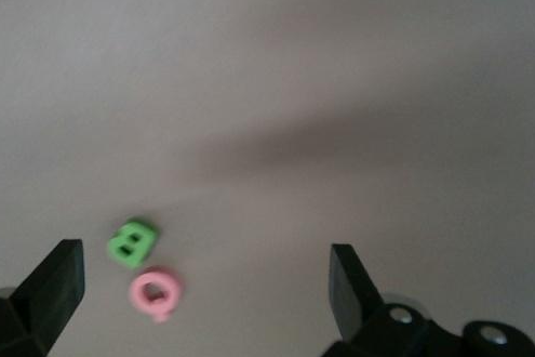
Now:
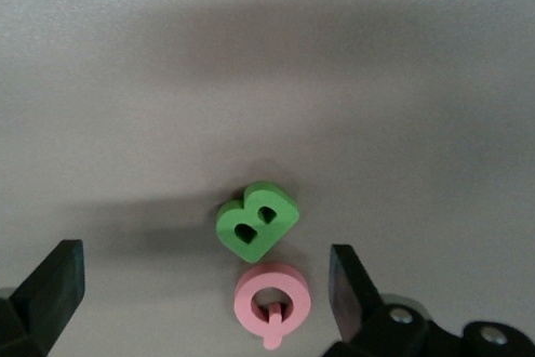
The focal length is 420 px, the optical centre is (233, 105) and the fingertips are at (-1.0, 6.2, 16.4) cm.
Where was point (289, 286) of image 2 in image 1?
[160, 281]
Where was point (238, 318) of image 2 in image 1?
[132, 304]
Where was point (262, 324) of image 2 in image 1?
[149, 307]
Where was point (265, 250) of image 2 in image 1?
[140, 260]
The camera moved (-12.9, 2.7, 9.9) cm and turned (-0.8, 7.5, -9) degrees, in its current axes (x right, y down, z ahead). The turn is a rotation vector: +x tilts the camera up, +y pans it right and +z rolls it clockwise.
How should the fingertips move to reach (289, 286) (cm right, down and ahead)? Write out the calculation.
Match in image 1: (160, 281)
Lens distortion: small
Without the rotation = (160, 281) rotated by (0.8, -7.5, 9) degrees = (75, 262)
Disparity in x = 75 - 289 = -214 px
Pixels from centre = 75 - 233 = -158 px
Depth = (focal length * move right - pixels from centre * move ahead) / disparity = (420 * (-12.9) - (-158) * 9.9) / (-214) = (-5418 - (-1564.2)) / (-214) = -3853.8 / (-214) = 18.0 cm
Right of the camera = (x - centre x) * depth / focal length = (289 - 233) * 18.0 / 420 = 2.4 cm
Down from the camera = (y - centre y) * depth / focal length = (286 - 105) * 18.0 / 420 = 7.8 cm
Offset = (right, down, depth) - fingertips = (2.4, 7.8, 18.0) - (-1.0, 6.2, 16.4) = (3.4, 1.6, 1.6) cm
Would closing now pinch that exact spot? maybe
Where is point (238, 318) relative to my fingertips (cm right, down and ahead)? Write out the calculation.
Match in image 1: (132, 304)
Lens distortion: small
Without the rotation = (132, 304) rotated by (0.8, -7.5, 9) degrees = (41, 283)
Disparity in x = 41 - 238 = -197 px
Pixels from centre = 41 - 233 = -192 px
Depth = (focal length * move right - pixels from centre * move ahead) / disparity = (420 * (-12.9) - (-192) * 9.9) / (-197) = (-5418 - (-1900.8)) / (-197) = -3517.2 / (-197) = 17.9 cm
Right of the camera = (x - centre x) * depth / focal length = (238 - 233) * 17.9 / 420 = 0.2 cm
Down from the camera = (y - centre y) * depth / focal length = (318 - 105) * 17.9 / 420 = 9.1 cm
Offset = (right, down, depth) - fingertips = (0.2, 9.1, 17.9) - (-1.0, 6.2, 16.4) = (1.2, 2.9, 1.5) cm
Would closing now pinch that exact spot? no
